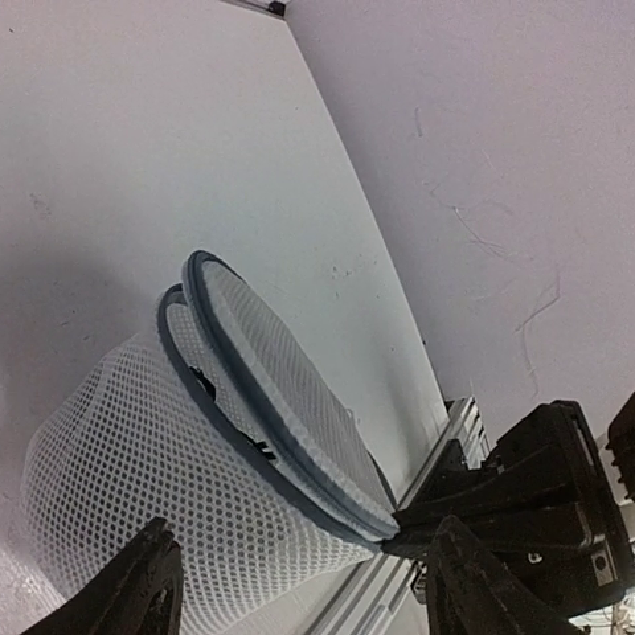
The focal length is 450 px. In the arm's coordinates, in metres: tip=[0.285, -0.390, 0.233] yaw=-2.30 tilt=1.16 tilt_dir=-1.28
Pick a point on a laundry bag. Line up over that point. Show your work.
Laundry bag: at (255, 470)
Spot straight below the gripper: (122, 522)
Error right in the image ≈ 0.014 m
Error up in the image ≈ 0.020 m
Image right, in the arm's axes = (cos(yaw), sin(yaw)) = (cos(-2.30), sin(-2.30)) = (-0.666, -0.746)
Image up, in the arm's axes = (-sin(yaw), cos(yaw)) = (0.746, -0.666)
Move = error right · image right + error up · image up = 0.014 · (-0.666, -0.746) + 0.020 · (0.746, -0.666) = (0.006, -0.024) m
Goal = tip + move = (0.285, -0.390) + (0.006, -0.024) = (0.291, -0.414) m
Distance to move = √(0.006² + (-0.024)²) = 0.025 m
Lined up before moving (within 0.02 m)? 0.025 ≥ 0.02, so no
